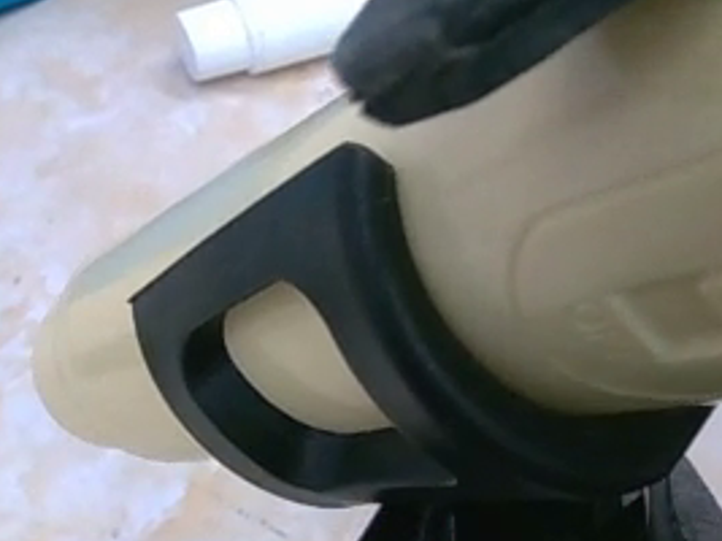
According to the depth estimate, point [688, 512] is 12.1 cm from the camera.
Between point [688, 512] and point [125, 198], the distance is 31.1 cm.
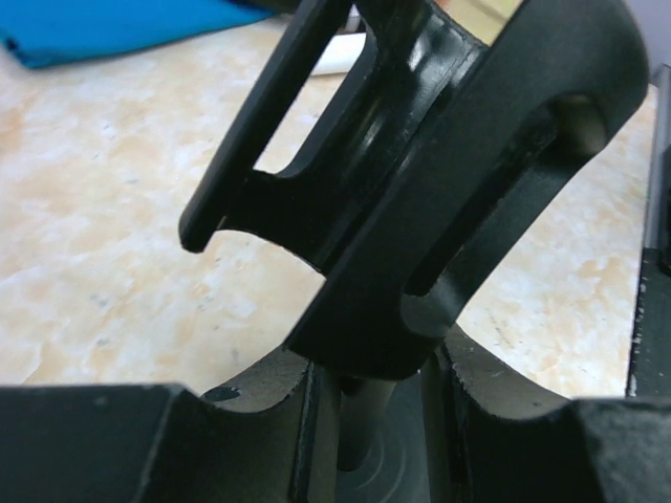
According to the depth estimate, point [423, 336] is 8.5 cm from the camera.
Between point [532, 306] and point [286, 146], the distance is 22.4 cm.
